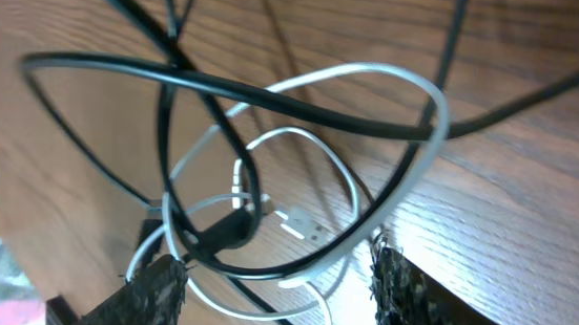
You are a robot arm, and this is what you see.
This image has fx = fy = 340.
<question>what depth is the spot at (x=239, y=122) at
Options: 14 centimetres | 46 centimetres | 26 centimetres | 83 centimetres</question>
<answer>26 centimetres</answer>
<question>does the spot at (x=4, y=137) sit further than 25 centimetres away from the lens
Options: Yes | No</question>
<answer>Yes</answer>
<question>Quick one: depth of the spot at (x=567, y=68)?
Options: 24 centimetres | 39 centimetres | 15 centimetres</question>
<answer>15 centimetres</answer>
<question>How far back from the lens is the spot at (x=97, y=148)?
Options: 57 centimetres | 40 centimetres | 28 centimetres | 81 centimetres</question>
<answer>40 centimetres</answer>
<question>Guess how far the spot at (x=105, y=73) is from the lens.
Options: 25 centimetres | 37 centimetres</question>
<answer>37 centimetres</answer>
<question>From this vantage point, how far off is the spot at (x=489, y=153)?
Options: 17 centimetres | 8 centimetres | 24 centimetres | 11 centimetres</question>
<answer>17 centimetres</answer>
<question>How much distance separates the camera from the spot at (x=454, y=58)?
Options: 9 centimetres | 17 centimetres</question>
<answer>17 centimetres</answer>
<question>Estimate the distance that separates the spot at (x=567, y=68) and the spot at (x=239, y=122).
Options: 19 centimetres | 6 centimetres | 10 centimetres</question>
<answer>19 centimetres</answer>
